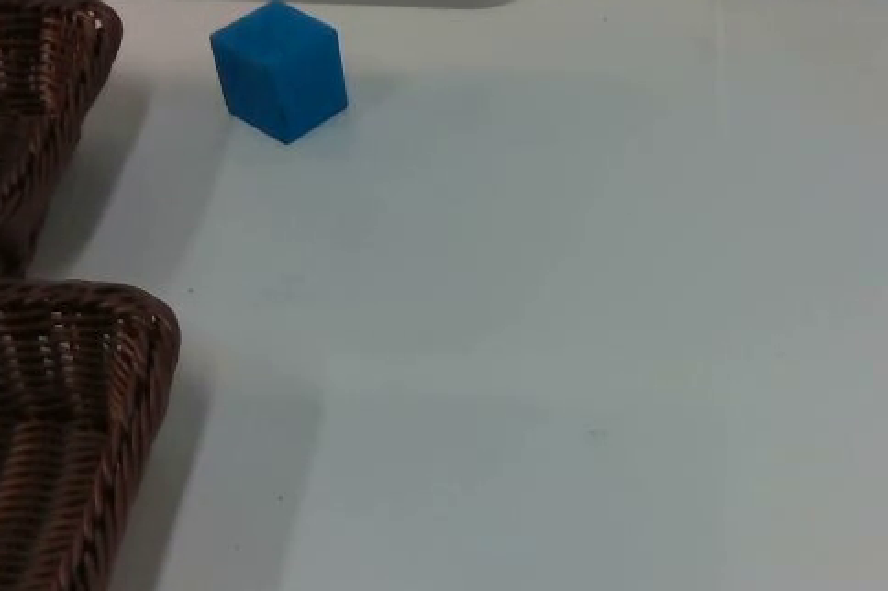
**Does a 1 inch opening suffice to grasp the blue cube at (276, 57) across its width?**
No

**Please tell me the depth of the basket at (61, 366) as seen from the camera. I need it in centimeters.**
47.1 centimeters

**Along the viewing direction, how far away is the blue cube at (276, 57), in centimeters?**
59.3 centimeters

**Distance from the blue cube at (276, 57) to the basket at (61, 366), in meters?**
0.218 meters

